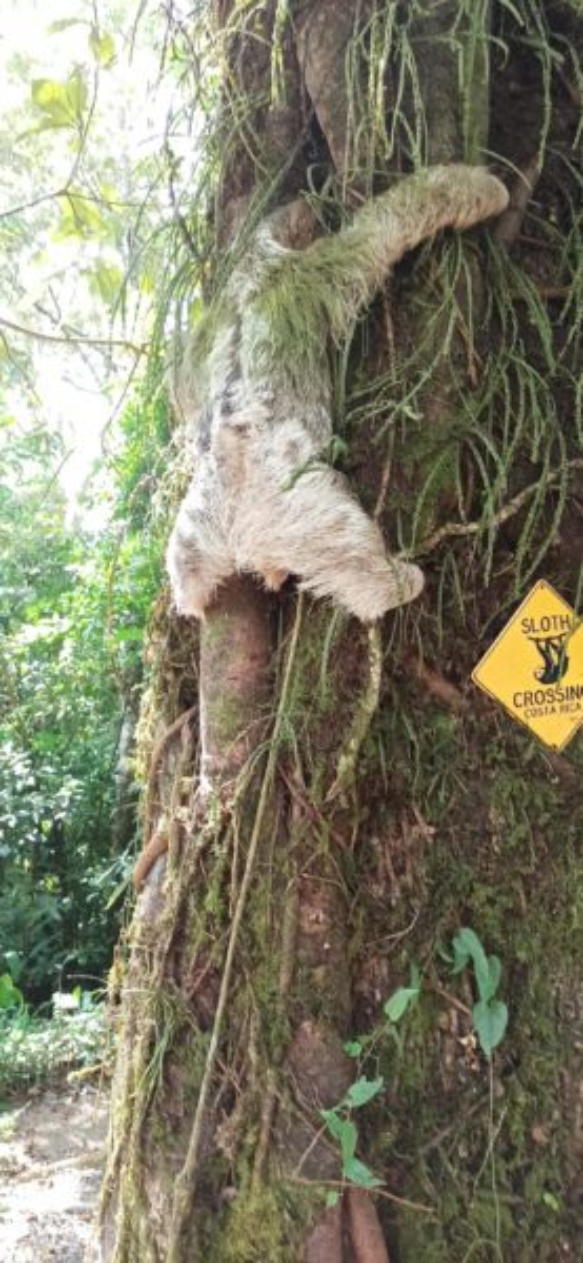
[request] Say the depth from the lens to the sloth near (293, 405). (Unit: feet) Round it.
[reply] The camera is 5 ft from the sloth near (293, 405).
